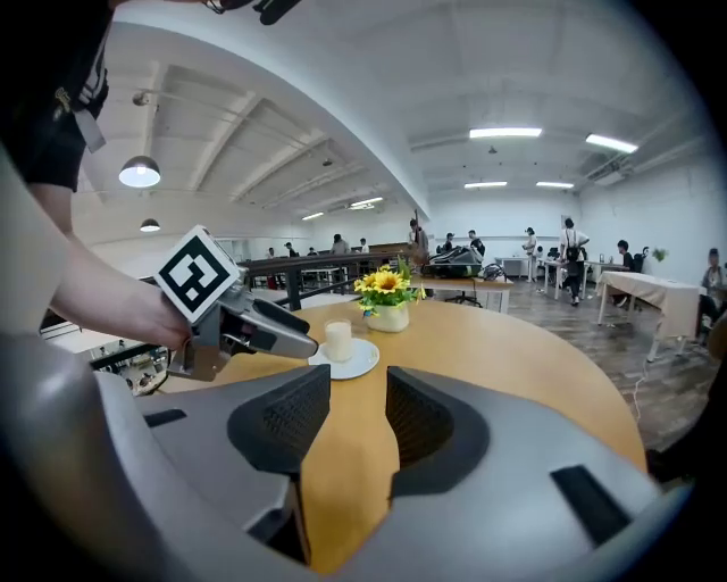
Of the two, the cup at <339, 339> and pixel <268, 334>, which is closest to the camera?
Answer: pixel <268, 334>
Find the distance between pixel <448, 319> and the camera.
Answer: about 0.53 m
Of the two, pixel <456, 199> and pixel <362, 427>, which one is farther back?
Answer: pixel <456, 199>
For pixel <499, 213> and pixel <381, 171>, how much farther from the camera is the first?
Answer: about 2.27 m
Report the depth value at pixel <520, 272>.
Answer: about 4.46 m
